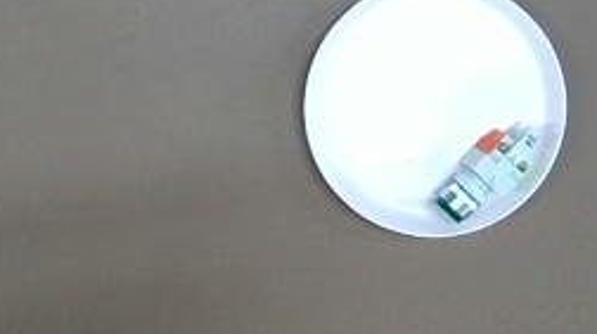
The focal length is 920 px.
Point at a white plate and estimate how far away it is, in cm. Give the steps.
Pixel: (437, 60)
Edge pixels: (304, 106), (565, 106)
Span in pixels = 565 - 304 = 261 px
Actual span ≈ 18.4 cm
Depth = focal length × actual span / span in pixels = 920 × 18.4 / 261 = 64.9 cm
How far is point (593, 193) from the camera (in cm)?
66.3
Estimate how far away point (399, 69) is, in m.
0.659
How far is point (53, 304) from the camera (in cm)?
68.3
